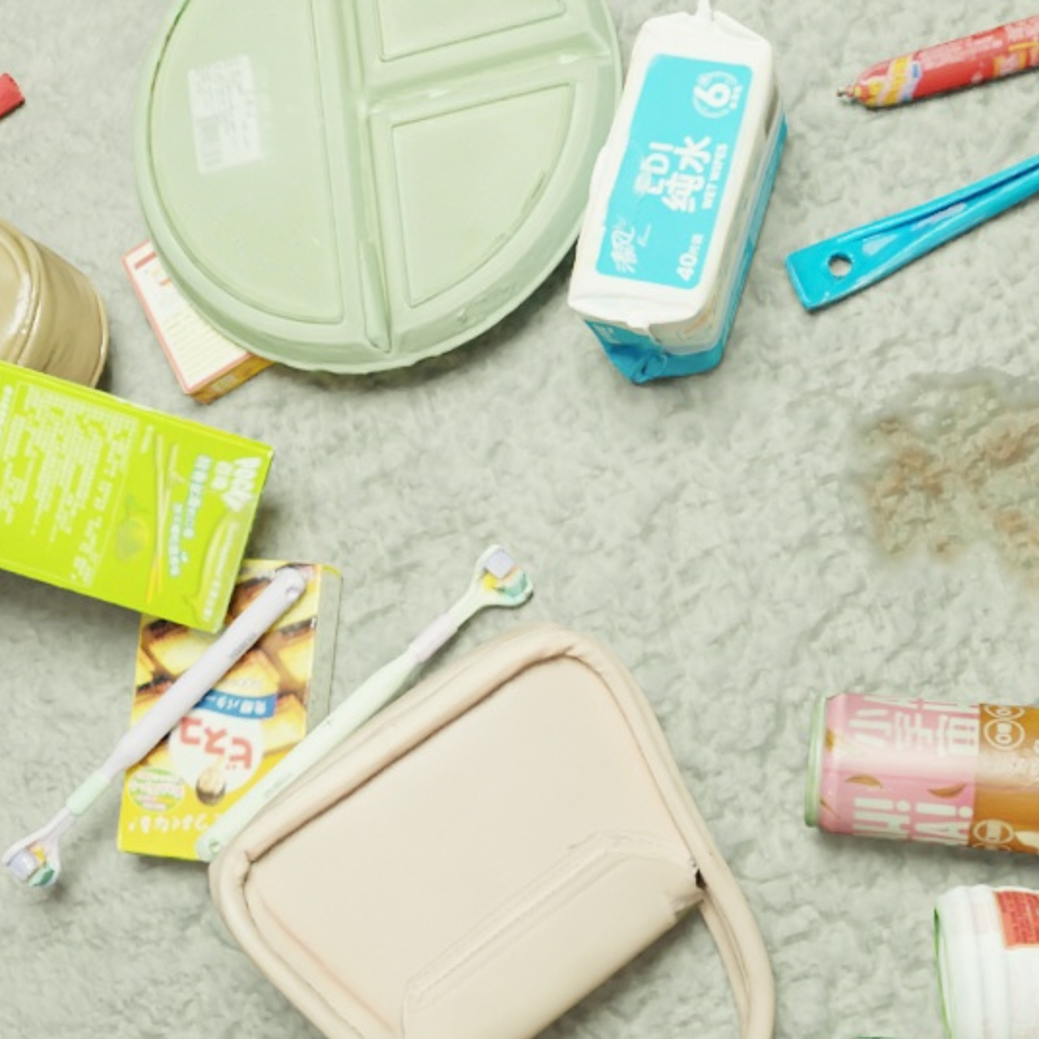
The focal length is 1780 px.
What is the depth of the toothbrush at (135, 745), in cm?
79.5
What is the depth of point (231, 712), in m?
0.80
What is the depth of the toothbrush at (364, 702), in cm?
77.7
